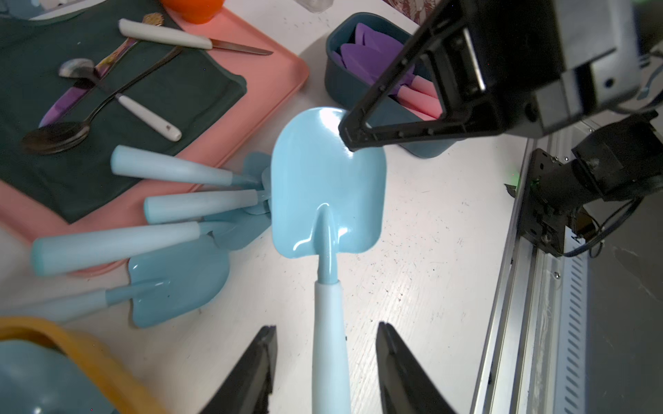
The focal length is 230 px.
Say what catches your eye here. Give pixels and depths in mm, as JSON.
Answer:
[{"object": "pink tray", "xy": [279, 71], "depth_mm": 374}, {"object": "white table", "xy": [430, 233], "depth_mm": 323}, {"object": "dark blue box", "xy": [344, 82], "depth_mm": 332}, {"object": "purple shovels", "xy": [366, 53], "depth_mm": 377}]

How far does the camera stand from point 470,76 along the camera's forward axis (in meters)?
0.108

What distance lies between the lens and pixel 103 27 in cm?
31.8

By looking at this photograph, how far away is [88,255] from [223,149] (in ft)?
0.555

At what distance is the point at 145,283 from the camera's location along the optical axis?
21.8cm

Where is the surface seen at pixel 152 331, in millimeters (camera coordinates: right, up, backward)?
(-158, -110, -211)

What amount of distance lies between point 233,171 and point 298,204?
0.176m

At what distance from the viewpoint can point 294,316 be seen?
243 mm

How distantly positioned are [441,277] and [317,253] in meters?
0.220

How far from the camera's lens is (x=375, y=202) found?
0.527 ft

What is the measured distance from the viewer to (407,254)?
30.3 centimetres

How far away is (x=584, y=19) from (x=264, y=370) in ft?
0.491

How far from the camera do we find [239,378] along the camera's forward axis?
0.218 ft

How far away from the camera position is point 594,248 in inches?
14.86

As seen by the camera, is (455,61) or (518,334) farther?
(518,334)

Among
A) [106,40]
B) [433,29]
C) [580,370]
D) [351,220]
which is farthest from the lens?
[106,40]

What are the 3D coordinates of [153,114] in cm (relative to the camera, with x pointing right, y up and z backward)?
(-20.8, 9.8, -27.8)

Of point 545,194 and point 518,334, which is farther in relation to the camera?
point 545,194
